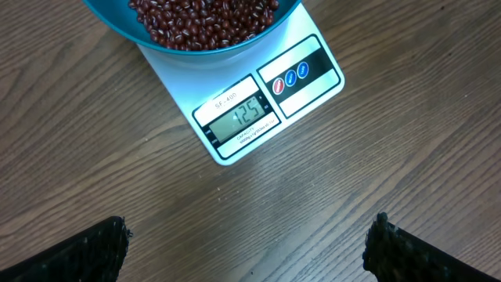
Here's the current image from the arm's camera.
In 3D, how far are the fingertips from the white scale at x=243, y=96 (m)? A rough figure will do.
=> 0.17 meters
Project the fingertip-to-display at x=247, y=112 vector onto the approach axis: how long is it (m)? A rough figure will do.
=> 0.16 meters
